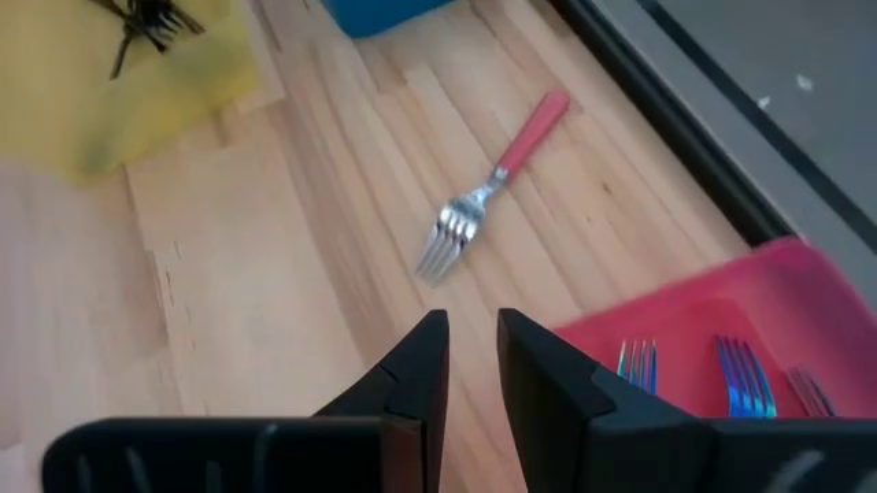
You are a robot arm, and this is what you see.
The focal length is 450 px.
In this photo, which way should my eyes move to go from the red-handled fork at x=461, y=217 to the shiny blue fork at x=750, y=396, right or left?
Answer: right
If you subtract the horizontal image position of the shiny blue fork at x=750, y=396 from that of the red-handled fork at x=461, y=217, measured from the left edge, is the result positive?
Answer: no
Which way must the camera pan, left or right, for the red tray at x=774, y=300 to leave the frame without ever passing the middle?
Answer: left
